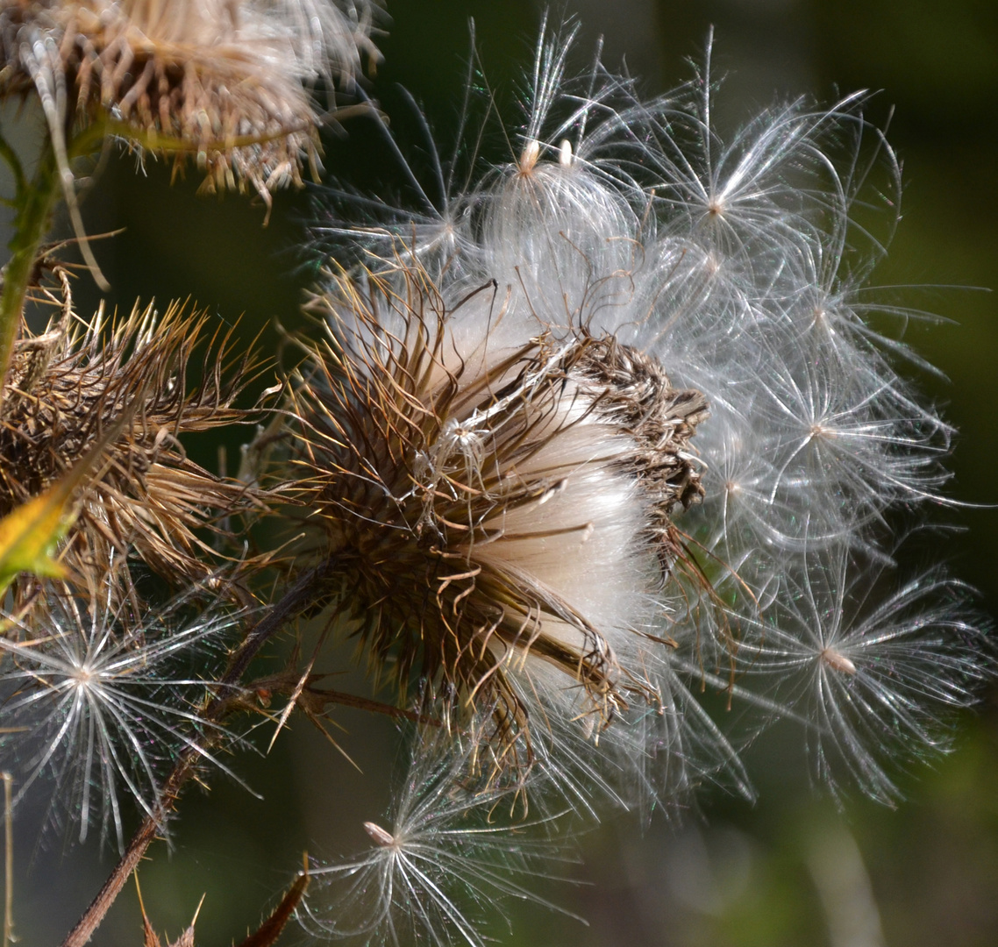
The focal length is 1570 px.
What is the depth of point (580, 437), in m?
0.11
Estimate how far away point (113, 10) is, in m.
0.09
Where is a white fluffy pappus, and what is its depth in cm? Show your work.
Pixel: (438, 858)
Endpoints: (310, 930), (555, 816)
Size in pixels = sqrt((555 - 310)^2 + (930 - 816)^2) = 270 px
Actual size ≈ 2.1 cm
Distance = focal length * actual size / size in pixels = 1570 * 2.1 / 270 = 12.2 cm
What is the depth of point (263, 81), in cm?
9.2
